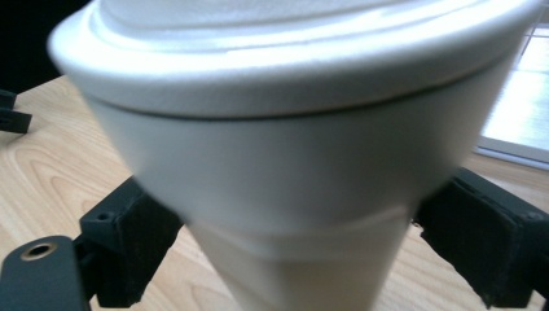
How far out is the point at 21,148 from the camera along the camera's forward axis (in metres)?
0.34

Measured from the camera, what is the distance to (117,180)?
0.27m

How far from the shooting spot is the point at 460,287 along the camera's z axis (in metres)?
0.15

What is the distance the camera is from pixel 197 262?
191 millimetres

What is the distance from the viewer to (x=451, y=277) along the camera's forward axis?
15.8 cm

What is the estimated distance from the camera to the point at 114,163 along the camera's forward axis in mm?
287

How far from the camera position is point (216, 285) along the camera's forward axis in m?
0.18

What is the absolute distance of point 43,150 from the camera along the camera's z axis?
0.33 meters

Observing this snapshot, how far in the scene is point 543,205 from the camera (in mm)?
182
